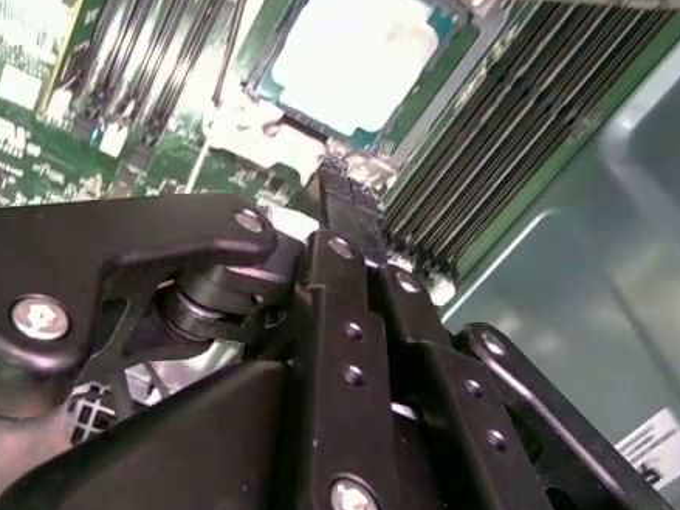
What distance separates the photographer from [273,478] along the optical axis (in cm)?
7.0

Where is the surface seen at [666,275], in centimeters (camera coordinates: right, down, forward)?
(9.0, 0.6, 17.7)

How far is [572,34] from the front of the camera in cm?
20.5

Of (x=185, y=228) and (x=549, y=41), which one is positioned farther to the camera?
(x=549, y=41)

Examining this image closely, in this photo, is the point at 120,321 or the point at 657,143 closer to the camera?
the point at 120,321

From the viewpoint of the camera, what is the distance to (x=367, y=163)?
0.22m

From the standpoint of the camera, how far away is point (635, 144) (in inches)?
8.34

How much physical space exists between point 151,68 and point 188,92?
0.57 inches

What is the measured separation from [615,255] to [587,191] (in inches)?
1.28

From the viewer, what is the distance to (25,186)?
227mm

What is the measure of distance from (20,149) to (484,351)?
185 mm

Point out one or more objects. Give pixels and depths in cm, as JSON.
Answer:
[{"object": "cpu", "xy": [364, 47], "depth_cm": 19.7}]

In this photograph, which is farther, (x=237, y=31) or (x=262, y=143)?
(x=262, y=143)

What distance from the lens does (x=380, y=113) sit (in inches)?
8.27

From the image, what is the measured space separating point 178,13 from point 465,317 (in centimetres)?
15.7

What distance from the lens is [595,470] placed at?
10.0 centimetres

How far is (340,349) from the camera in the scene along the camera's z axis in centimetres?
8.8

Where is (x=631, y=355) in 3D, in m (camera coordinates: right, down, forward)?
(0.080, 0.028, 0.176)
